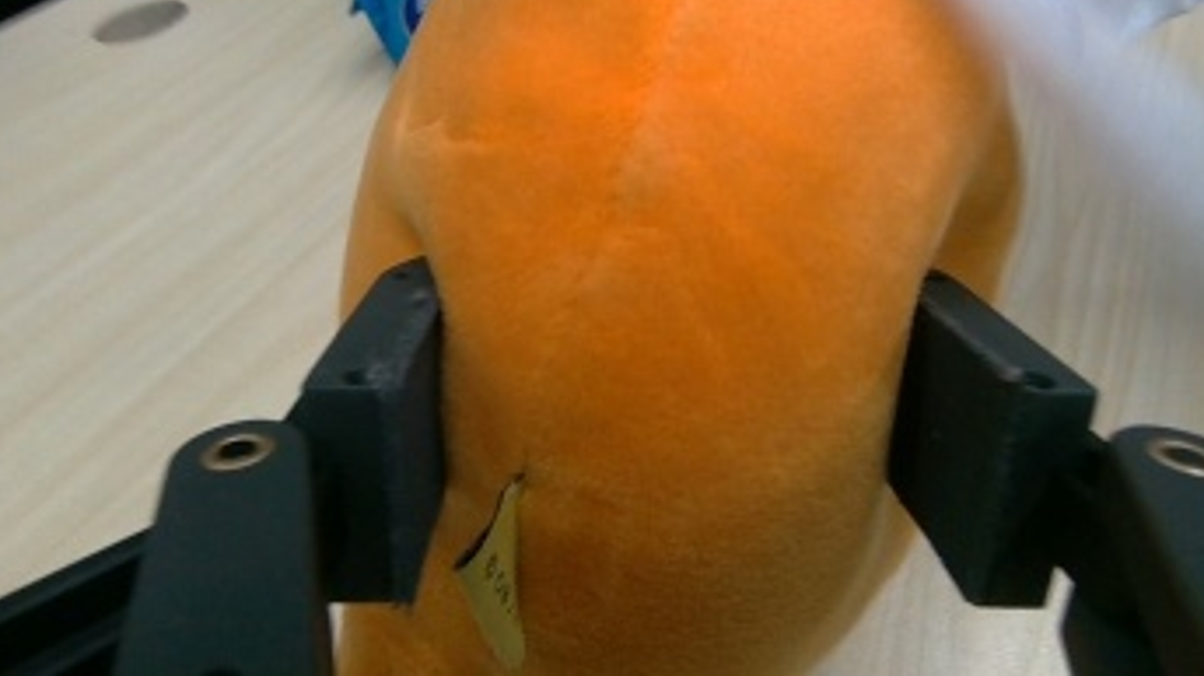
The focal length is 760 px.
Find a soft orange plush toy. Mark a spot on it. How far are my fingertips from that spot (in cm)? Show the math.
Where the fingertips would meet: pixel (656, 306), depth: about 11.4 cm
Soft orange plush toy: pixel (691, 152), depth: about 7.2 cm
Ahead = object depth - fingertip depth = 7.2 - 11.4 = -4.2 cm
Right of the fingertips: about 0.0 cm
Down from the fingertips: about -1.7 cm
Total distance = sqrt(ahead^2 + right^2 + down^2) = sqrt((-4.2)^2 + 0.0^2 + (-1.7)^2) = 4.5 cm
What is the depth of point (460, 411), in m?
0.080
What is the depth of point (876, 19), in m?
0.076
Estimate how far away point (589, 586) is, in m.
0.077
